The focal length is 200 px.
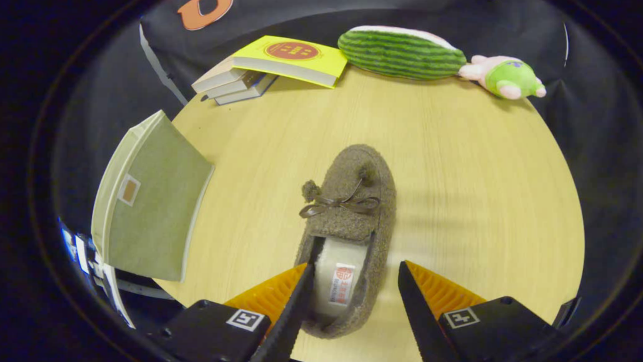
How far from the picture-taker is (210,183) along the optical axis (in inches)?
14.52

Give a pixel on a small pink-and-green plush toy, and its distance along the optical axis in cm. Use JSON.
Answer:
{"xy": [507, 77], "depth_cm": 21.6}

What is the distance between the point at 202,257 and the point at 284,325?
0.29 m

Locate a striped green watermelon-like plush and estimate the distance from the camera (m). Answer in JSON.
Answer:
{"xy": [400, 51], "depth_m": 0.307}

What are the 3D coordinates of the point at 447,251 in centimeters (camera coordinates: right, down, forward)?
(14.1, 9.2, 18.8)

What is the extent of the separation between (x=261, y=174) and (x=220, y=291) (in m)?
0.23

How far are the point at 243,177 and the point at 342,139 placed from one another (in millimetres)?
187

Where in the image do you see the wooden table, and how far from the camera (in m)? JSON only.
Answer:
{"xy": [478, 196], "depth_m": 0.207}

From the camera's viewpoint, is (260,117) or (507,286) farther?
(260,117)

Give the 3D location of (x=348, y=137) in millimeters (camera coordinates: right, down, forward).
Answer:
(41, -81, 320)

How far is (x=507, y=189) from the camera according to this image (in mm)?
194

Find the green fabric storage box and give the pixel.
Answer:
(147, 207)

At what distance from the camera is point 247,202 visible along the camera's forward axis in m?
0.32

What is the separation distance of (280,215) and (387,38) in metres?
0.42

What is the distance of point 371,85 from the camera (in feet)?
1.26

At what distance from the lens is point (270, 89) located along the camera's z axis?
0.48m

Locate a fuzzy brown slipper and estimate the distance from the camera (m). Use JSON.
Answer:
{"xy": [350, 207], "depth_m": 0.180}

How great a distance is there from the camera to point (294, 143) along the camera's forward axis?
34.9cm

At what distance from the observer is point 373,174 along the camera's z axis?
19.6 cm

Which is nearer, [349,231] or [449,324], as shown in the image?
[449,324]

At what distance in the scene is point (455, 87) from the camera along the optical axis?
325 mm

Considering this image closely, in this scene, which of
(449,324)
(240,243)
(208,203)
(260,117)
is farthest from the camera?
(260,117)
